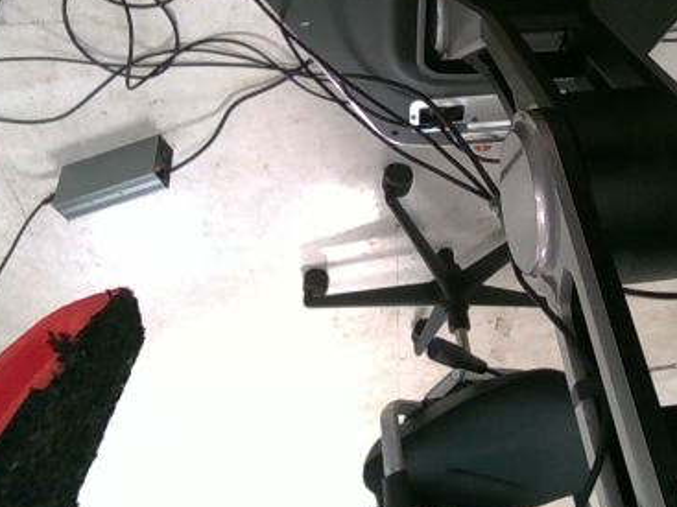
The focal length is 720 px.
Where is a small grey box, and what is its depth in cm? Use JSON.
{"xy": [109, 176], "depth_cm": 129.3}
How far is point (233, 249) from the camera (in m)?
1.565
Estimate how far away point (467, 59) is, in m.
0.791
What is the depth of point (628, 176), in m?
0.435
